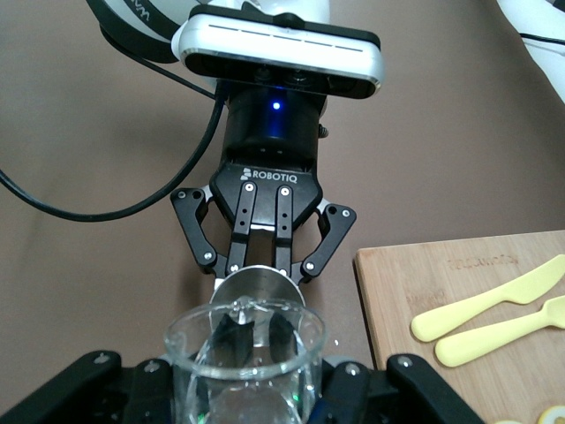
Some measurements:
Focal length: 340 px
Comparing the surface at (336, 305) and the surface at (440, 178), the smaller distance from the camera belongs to the surface at (336, 305).
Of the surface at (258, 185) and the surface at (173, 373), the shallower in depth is the surface at (173, 373).
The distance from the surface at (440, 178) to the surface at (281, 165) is 10.0 inches.
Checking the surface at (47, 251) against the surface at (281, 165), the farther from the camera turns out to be the surface at (47, 251).
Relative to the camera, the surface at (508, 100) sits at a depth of 18.5 inches.
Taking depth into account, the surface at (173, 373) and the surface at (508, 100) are 21.4 inches apart.
